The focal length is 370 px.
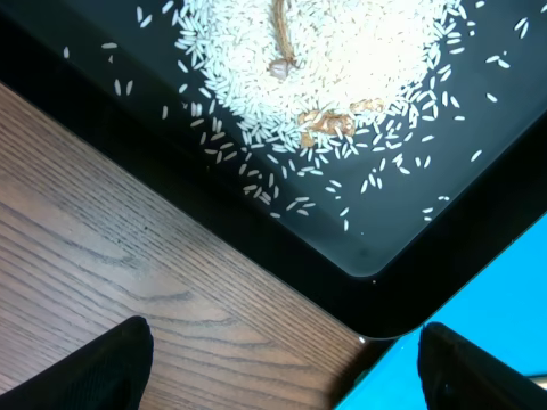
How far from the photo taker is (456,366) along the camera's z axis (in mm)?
74

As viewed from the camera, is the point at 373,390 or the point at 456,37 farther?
the point at 373,390

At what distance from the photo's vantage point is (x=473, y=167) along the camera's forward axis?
19.2 centimetres

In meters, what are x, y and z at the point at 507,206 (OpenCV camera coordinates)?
(0.115, 0.001, 0.175)

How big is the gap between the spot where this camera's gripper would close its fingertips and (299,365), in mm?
162

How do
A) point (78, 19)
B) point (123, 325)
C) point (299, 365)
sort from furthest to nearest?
point (299, 365)
point (78, 19)
point (123, 325)

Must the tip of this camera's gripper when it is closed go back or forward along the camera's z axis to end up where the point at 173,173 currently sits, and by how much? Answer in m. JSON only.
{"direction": "forward", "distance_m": 0.081}

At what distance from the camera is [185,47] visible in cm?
16.8

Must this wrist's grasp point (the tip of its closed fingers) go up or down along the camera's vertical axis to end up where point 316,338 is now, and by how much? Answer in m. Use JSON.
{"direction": "down", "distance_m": 0.051}

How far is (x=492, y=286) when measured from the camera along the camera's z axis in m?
0.219

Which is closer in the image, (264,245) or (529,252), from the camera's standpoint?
(264,245)

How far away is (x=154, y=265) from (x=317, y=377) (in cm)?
13.0

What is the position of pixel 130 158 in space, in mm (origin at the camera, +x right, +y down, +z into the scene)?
(-61, -20, 160)

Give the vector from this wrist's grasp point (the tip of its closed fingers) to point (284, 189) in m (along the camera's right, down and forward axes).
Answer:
(0.003, -0.042, 0.098)

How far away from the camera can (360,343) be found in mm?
235

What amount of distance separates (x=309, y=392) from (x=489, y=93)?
0.212 metres

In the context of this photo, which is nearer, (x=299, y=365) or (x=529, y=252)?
(x=529, y=252)

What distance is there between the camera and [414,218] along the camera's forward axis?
202 mm

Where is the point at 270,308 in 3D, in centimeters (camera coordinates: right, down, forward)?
(-0.2, 6.2, 22.4)

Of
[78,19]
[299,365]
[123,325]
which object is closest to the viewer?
[123,325]

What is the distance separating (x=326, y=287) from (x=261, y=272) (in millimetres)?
40

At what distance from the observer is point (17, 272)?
0.693ft

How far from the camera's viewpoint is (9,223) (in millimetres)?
200

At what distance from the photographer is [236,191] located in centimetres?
19.3

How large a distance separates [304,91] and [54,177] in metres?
0.133

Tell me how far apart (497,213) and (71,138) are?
0.214 meters

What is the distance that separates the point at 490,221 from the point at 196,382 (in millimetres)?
202
